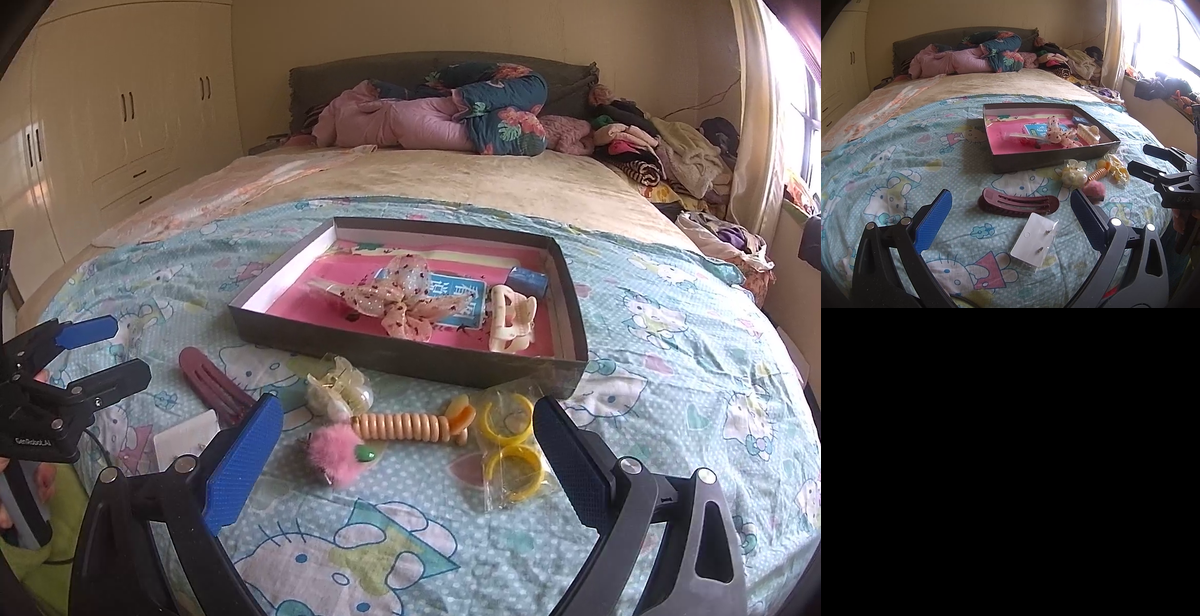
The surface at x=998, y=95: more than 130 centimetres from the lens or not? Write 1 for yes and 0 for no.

0

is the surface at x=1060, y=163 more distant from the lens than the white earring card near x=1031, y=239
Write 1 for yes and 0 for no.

1

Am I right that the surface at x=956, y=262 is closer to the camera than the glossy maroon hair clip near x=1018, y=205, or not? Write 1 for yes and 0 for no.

1

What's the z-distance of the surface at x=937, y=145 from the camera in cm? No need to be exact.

~28 centimetres

